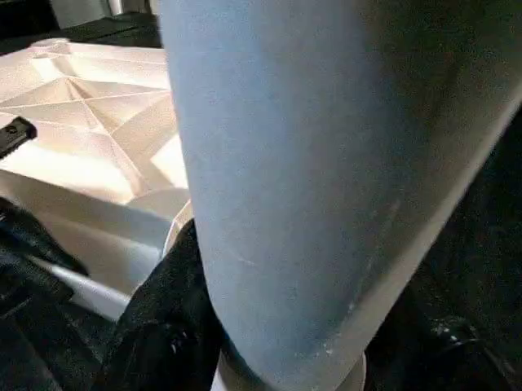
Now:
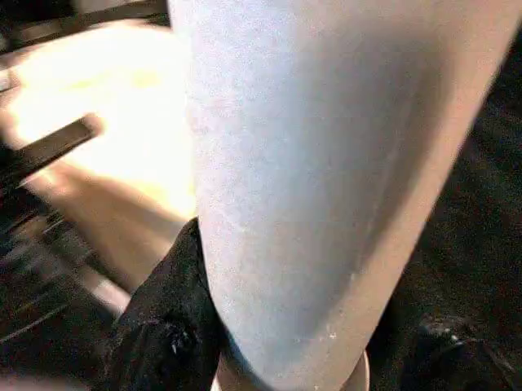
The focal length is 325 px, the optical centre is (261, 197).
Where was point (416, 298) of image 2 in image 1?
on the gripper
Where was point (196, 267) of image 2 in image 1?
on the gripper
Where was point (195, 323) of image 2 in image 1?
on the gripper
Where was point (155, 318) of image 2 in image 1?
on the gripper
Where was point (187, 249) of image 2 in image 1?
on the gripper
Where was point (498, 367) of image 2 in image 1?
on the gripper
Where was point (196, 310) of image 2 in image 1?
on the gripper
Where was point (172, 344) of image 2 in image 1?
on the gripper
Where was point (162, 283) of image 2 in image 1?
on the gripper
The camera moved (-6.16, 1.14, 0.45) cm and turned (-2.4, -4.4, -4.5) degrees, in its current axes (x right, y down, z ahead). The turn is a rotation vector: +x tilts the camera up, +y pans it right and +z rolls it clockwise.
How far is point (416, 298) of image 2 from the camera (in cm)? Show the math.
Same point in image 1: it moves with the camera, so can't triangulate
Estimated depth ≈ 6.9 cm
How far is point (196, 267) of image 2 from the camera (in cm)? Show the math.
Same point in image 1: it moves with the camera, so can't triangulate
Estimated depth ≈ 7.5 cm
